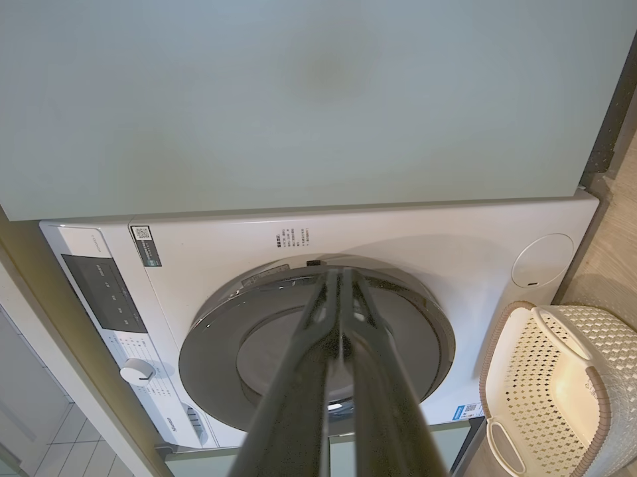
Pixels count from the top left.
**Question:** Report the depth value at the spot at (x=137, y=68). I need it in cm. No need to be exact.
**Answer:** The camera is 34 cm from the spot at (x=137, y=68).

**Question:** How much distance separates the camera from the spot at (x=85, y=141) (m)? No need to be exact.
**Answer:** That's 0.38 m.

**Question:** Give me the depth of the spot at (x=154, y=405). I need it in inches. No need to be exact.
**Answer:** About 26 in.

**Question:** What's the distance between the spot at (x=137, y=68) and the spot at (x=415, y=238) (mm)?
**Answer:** Just about 395 mm.

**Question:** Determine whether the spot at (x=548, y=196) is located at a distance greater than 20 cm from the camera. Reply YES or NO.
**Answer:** YES

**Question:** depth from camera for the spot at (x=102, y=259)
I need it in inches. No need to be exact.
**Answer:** Estimated at 18 in.

